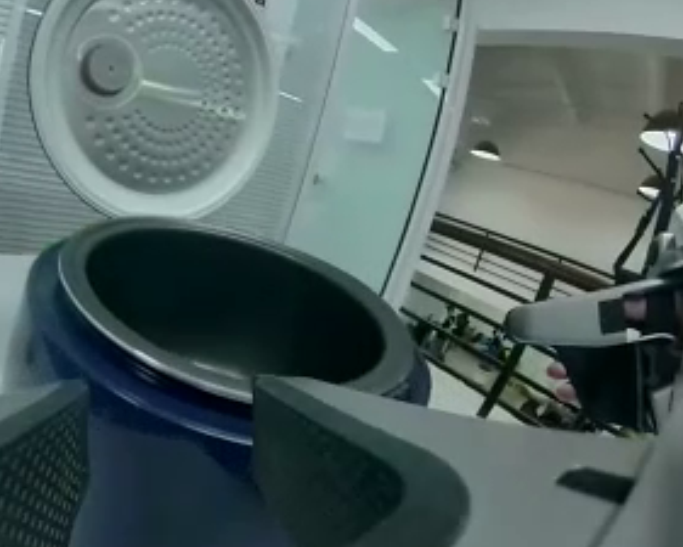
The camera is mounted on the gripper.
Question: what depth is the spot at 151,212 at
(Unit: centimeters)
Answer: Somewhere near 30.4 cm.

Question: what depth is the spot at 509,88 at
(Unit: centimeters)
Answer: Somewhere near 478.8 cm.

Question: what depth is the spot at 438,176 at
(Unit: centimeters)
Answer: Somewhere near 216.4 cm.

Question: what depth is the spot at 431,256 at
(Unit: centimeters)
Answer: Somewhere near 259.8 cm.

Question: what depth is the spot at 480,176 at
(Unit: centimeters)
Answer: Somewhere near 606.1 cm.

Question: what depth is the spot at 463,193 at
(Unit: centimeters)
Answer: Somewhere near 611.8 cm.

